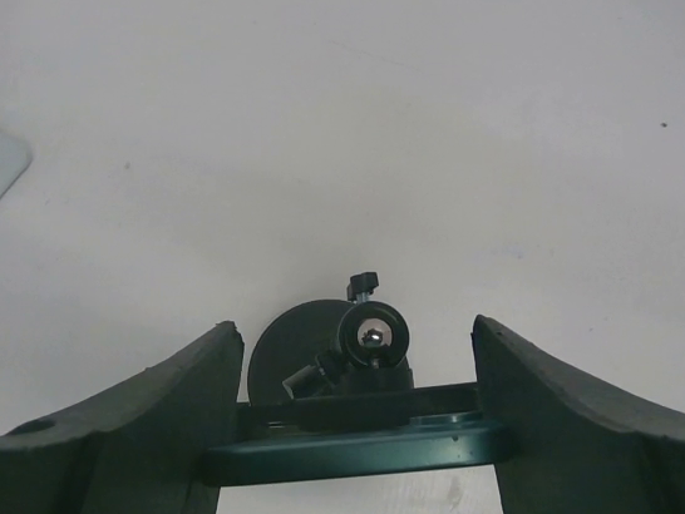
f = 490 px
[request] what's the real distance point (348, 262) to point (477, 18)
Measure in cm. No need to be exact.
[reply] 28
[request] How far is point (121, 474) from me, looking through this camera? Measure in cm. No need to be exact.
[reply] 7
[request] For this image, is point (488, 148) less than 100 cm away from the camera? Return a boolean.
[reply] true
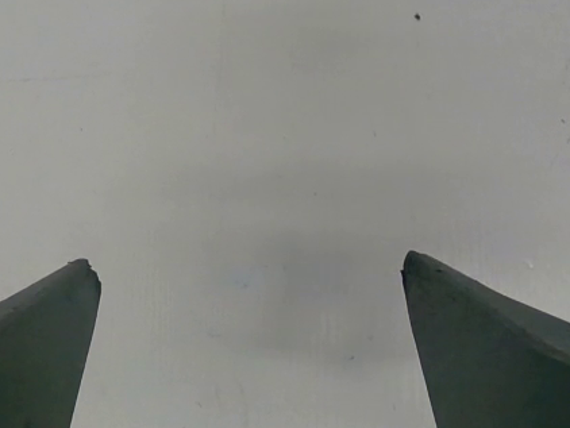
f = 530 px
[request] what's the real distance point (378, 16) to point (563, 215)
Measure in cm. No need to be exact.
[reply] 16
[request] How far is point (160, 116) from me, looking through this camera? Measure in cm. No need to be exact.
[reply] 35
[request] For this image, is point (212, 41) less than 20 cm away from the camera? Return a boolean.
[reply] false
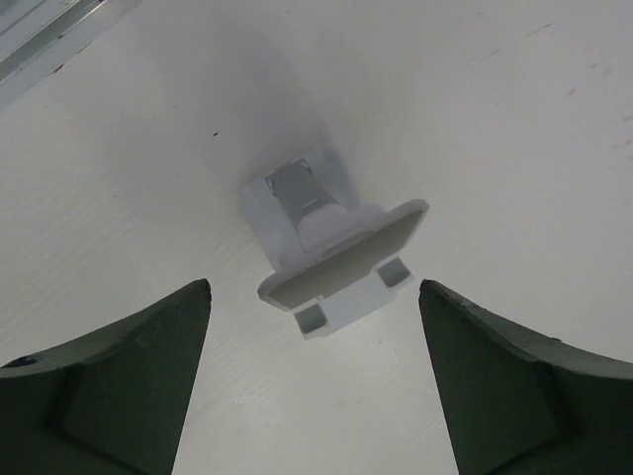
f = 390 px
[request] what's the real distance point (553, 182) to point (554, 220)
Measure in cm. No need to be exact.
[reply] 3
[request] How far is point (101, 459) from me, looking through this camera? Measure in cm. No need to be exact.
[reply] 8
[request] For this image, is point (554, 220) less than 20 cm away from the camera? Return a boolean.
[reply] false
